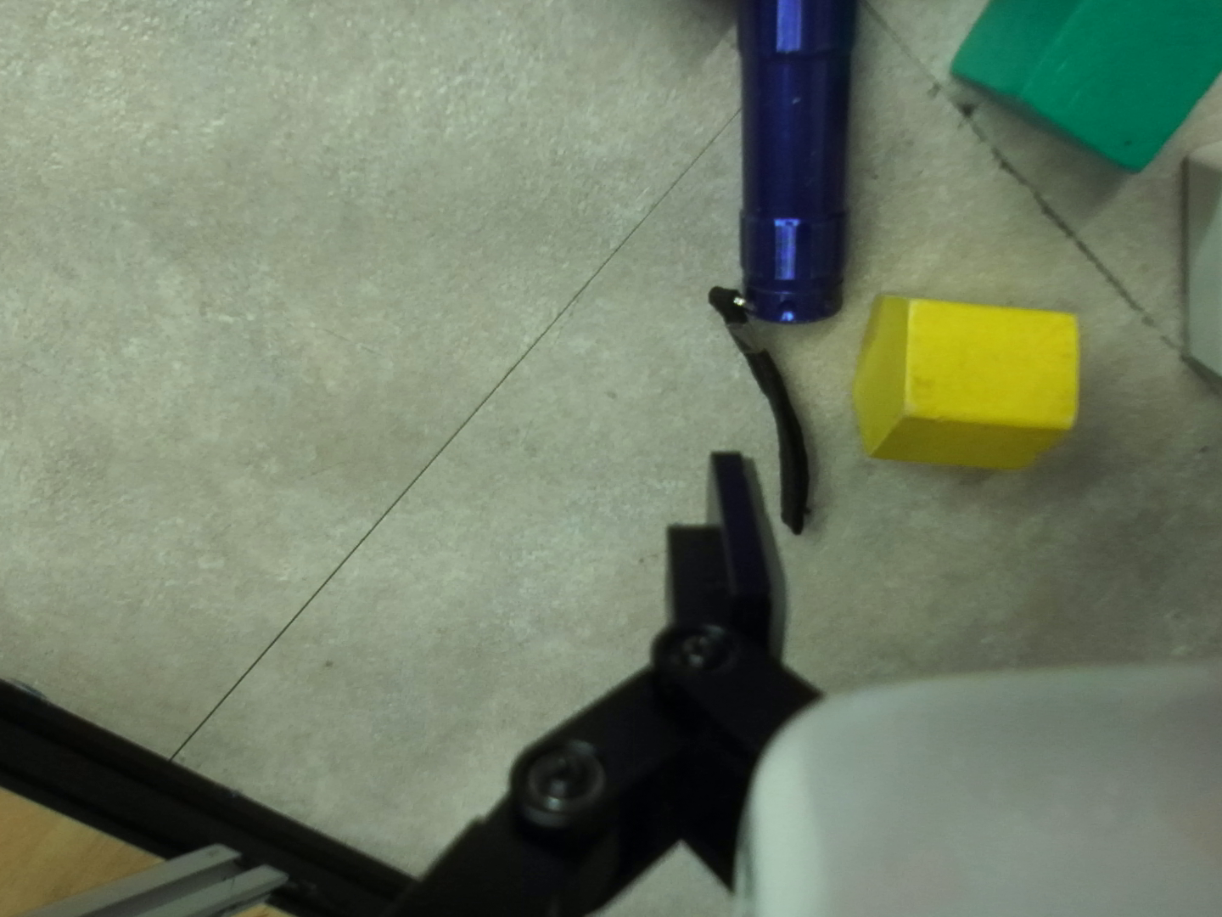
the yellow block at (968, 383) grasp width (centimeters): 5.1
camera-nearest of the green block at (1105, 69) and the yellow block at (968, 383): green block
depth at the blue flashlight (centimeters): 19.2
